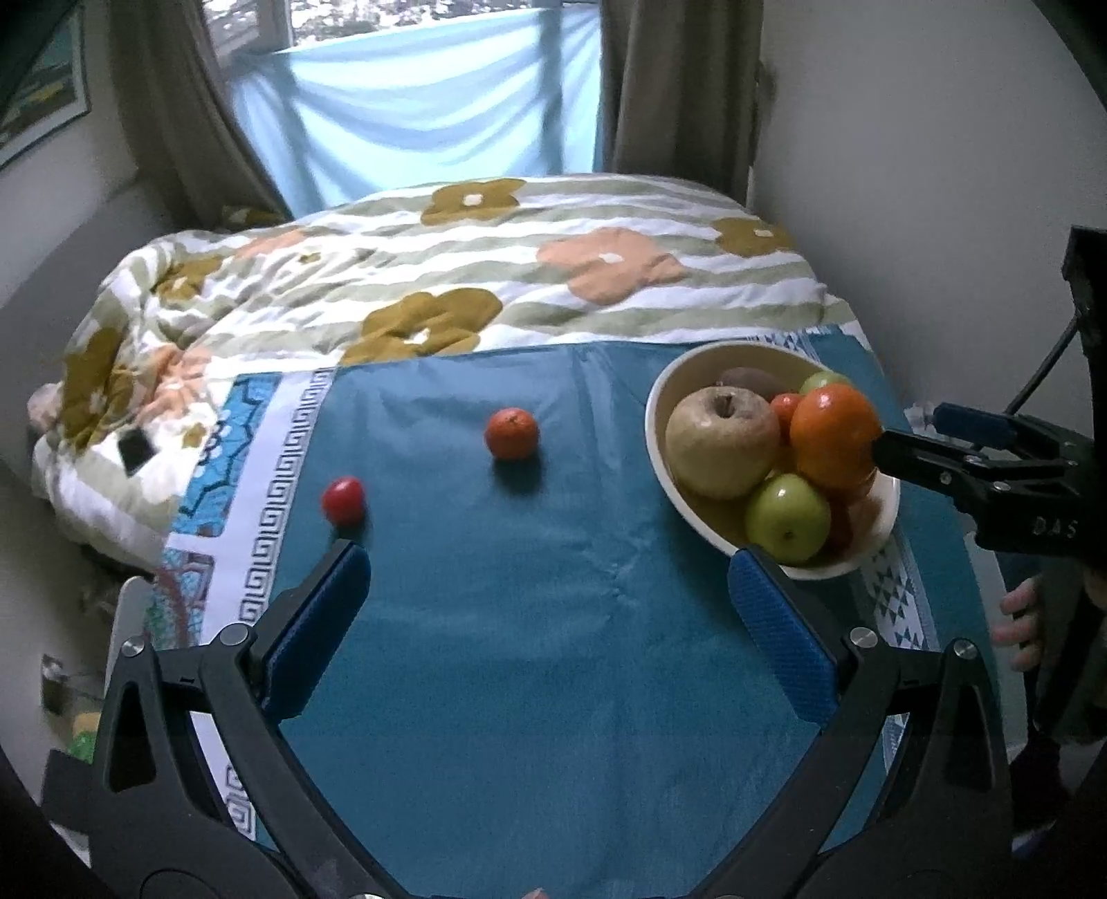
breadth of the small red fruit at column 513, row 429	35 millimetres
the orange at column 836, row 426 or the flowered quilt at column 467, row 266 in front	the orange
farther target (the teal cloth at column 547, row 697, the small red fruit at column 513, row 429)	the small red fruit
